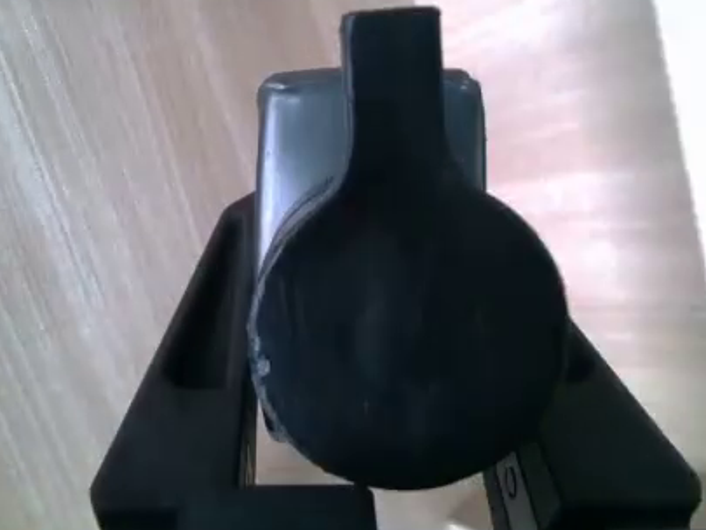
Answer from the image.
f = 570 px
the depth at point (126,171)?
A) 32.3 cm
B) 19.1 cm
A

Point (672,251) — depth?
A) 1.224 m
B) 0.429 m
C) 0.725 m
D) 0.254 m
B

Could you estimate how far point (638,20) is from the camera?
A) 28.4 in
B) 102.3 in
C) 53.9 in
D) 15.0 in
D

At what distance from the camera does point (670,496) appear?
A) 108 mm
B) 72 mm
B

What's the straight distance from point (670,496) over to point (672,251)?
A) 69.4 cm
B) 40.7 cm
B

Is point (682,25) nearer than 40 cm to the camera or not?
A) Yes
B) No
A

